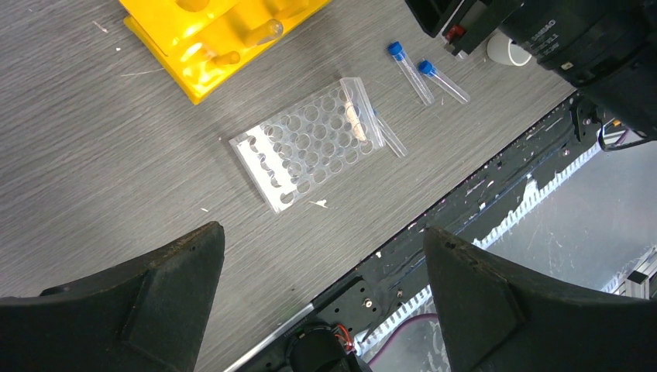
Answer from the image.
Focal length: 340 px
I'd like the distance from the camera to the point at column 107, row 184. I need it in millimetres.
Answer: 279
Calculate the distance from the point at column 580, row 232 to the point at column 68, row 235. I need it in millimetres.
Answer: 766
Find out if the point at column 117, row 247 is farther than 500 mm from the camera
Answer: no
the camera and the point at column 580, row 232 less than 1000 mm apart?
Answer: yes
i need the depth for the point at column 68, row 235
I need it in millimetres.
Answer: 277
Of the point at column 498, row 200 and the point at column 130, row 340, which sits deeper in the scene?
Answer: point at column 498, row 200
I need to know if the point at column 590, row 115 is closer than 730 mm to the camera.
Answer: yes
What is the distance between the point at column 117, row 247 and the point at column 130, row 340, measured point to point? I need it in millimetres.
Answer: 259
